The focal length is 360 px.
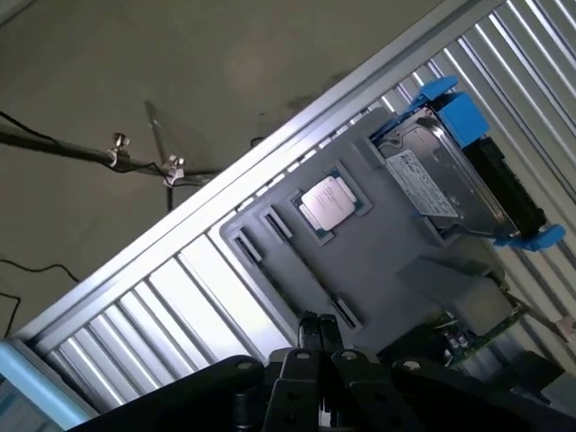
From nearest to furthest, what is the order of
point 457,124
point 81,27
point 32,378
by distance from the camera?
point 457,124, point 32,378, point 81,27

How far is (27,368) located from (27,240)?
44.05 inches

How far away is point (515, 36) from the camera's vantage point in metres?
0.368

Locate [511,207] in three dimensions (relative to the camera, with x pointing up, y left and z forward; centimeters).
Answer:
(0.5, -13.1, 20.9)

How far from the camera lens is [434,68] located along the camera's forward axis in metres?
0.366

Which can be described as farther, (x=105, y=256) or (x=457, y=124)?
(x=105, y=256)

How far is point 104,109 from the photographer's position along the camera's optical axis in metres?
1.212

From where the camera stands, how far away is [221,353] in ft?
1.198

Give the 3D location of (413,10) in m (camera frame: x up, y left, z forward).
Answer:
(0.692, -0.424, 1.207)

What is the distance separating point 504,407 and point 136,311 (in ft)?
1.162

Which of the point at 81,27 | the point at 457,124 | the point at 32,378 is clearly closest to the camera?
the point at 457,124

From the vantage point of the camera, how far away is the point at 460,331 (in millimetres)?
299

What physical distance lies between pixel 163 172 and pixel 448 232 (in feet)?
2.134

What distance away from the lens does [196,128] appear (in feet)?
3.980

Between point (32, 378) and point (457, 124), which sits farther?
point (32, 378)

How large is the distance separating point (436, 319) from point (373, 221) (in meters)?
0.112

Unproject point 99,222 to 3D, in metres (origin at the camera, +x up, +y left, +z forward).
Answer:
(-0.022, 0.652, 1.228)

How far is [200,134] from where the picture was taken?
121.3 cm

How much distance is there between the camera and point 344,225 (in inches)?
13.96

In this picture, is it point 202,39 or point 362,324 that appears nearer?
point 362,324

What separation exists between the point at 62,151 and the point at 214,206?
0.186 m

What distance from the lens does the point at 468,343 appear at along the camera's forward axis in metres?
0.291

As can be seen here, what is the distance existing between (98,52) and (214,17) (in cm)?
41.2
